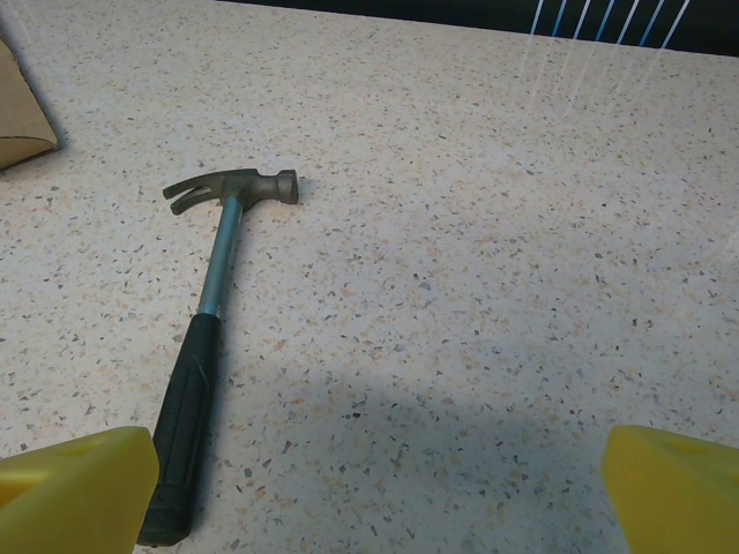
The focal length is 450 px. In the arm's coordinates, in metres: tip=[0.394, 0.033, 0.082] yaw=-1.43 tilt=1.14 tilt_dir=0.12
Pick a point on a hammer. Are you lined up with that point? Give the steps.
Hammer: pixel (180, 433)
Where the gripper would land, going straight down: (368, 523)
Offset right in the picture ≈ -0.065 m
Offset up in the picture ≈ 0.025 m
Picture right, in the arm's axes = (cos(yaw), sin(yaw)) = (cos(-1.43), sin(-1.43)) = (0.140, -0.990)
Picture up, in the arm's axes = (-sin(yaw), cos(yaw)) = (0.990, 0.140)
Move = offset right × picture right + offset up × picture up = -0.065 × (0.140, -0.990) + 0.025 × (0.990, 0.140) = (0.016, 0.068) m
Target = tip + move = (0.394, 0.033) + (0.016, 0.068) = (0.410, 0.101) m
Distance to move = √(0.016² + 0.068²) = 0.070 m
Lined up (within 0.02 m)? 0.070 ≥ 0.02, so no
